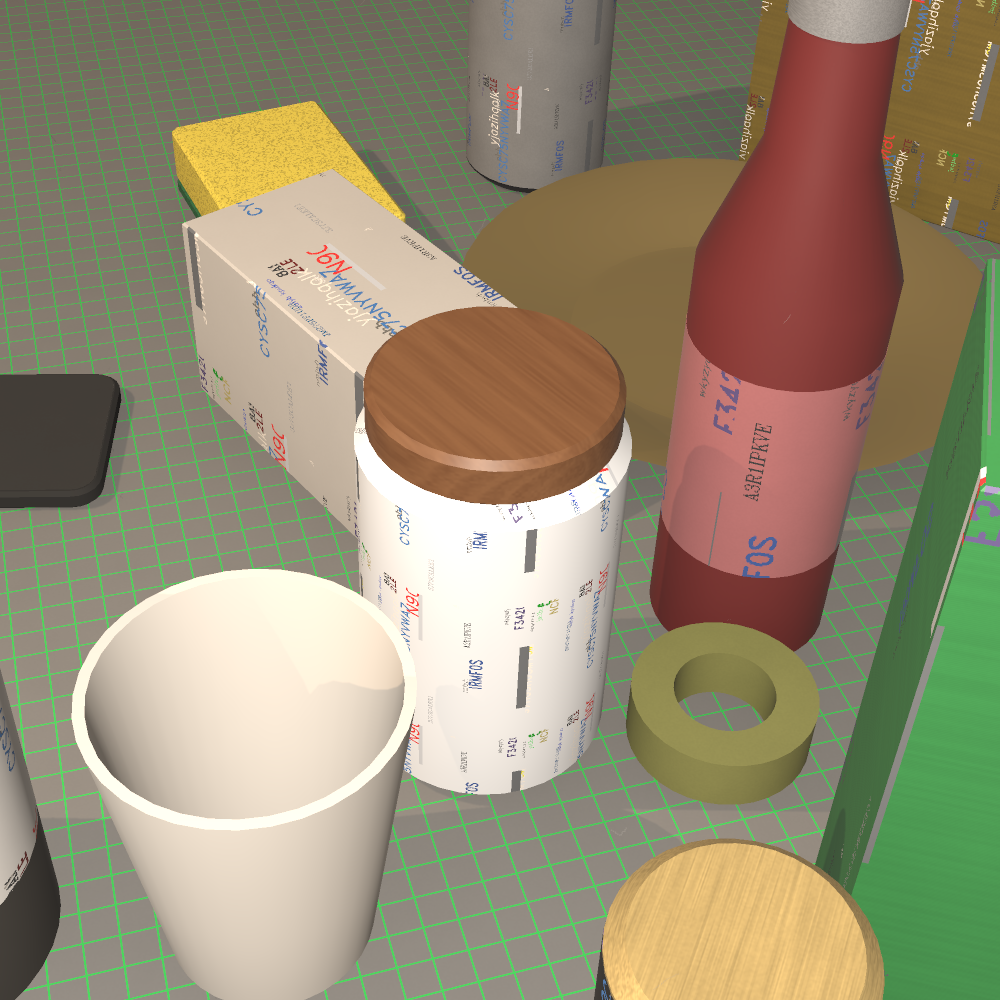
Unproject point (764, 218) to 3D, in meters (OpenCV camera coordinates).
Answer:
(0.072, -0.076, 0.430)

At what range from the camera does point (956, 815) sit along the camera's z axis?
1.071ft

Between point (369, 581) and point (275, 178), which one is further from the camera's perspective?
point (275, 178)

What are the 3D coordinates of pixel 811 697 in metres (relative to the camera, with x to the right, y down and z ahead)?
(0.097, 0.061, 0.493)

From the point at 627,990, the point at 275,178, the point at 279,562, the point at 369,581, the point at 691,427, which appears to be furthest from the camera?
the point at 275,178

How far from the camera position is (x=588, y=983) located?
438 millimetres

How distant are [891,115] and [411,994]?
0.462 metres

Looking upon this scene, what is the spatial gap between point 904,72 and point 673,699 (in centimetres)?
34.8

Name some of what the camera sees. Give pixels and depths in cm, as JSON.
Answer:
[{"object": "jar", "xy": [495, 536], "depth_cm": 40.5}]

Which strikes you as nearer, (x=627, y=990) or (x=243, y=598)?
(x=627, y=990)

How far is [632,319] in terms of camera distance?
0.663 metres

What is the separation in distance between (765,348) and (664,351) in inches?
8.09

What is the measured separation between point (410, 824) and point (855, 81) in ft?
0.808

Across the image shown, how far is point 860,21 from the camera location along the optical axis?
39.1cm

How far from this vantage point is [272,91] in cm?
80.7

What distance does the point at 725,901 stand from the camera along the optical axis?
0.302m

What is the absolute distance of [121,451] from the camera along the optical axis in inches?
23.50

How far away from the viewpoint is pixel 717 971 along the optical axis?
29.1 cm
